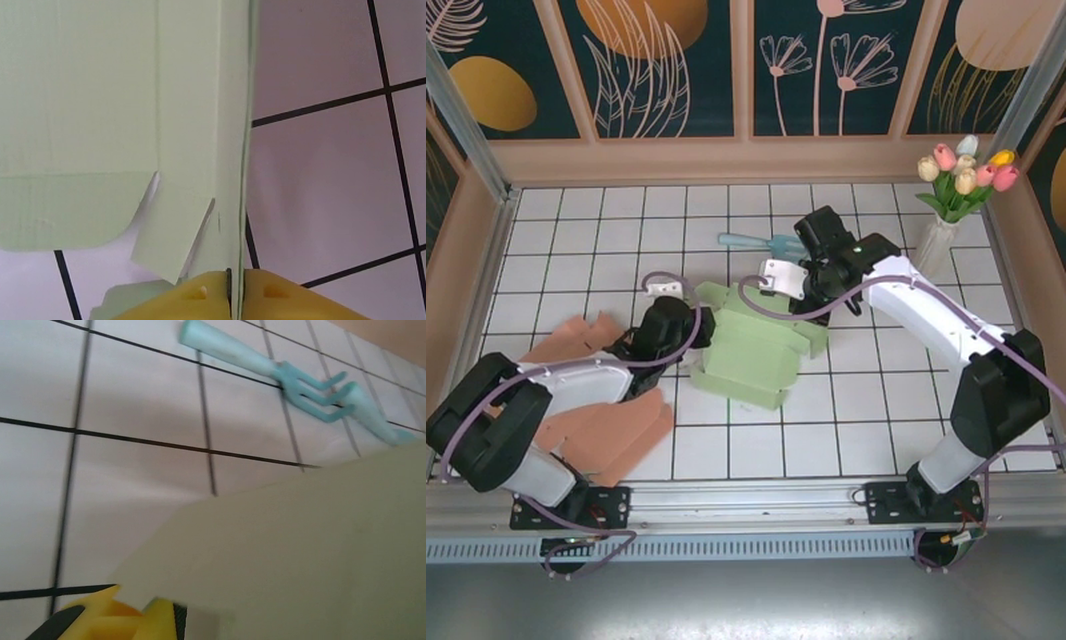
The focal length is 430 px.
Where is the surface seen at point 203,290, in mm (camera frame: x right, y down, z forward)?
(-2, 24, 81)

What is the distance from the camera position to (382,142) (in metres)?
0.250

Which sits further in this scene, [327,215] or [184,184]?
[327,215]

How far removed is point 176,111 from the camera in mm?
216

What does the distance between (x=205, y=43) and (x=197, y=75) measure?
0.016 meters

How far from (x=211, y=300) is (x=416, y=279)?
0.755 feet

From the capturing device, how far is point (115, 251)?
23.2 cm

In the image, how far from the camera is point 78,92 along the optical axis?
21.4 cm

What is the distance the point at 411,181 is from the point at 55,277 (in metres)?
0.210

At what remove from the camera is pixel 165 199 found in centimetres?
22.4

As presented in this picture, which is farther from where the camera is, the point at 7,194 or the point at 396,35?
the point at 396,35

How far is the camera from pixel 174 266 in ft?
0.701

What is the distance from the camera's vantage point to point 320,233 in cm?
25.1

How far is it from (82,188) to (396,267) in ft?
0.622

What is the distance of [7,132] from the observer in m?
0.213

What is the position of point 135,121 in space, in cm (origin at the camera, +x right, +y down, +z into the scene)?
(-4.0, -2.0, 22.1)

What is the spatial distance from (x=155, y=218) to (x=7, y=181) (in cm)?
7.6

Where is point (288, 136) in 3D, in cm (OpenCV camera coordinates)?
(4.3, -1.3, 24.1)

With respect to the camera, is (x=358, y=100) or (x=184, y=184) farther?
(x=358, y=100)

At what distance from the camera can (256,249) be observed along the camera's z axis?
244mm
